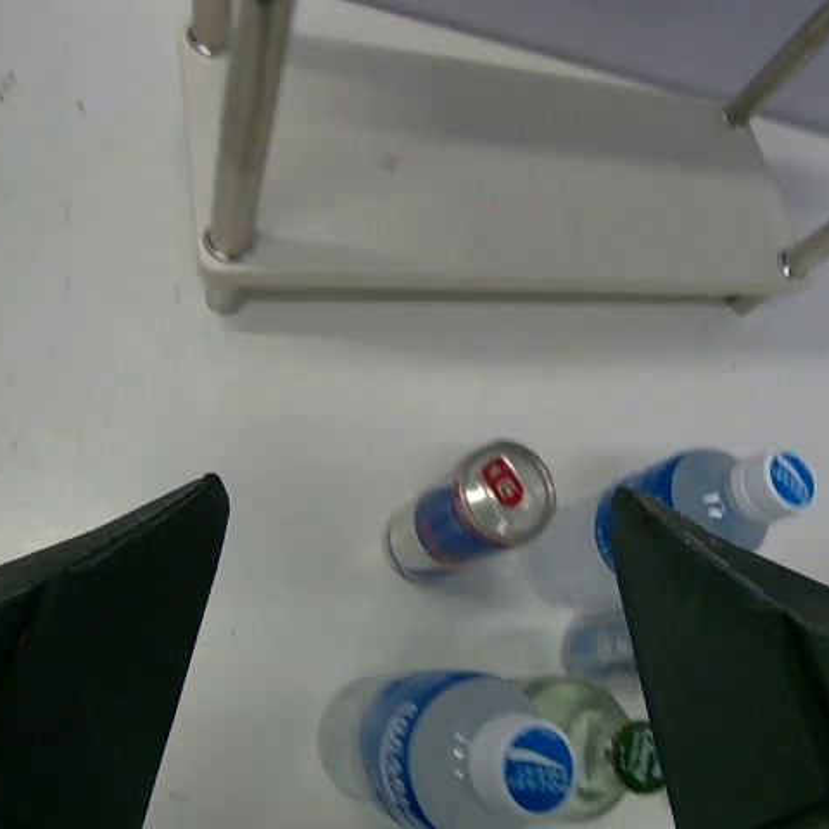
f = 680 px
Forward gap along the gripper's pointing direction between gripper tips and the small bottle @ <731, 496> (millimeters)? 87 mm
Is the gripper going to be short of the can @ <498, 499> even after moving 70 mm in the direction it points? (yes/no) yes
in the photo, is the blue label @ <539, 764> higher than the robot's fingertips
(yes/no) no
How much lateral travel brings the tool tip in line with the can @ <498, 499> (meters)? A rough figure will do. right 0.03 m
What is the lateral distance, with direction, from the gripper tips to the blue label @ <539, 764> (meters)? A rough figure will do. right 0.04 m
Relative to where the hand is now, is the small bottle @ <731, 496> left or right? right
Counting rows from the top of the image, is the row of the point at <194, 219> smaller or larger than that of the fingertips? smaller
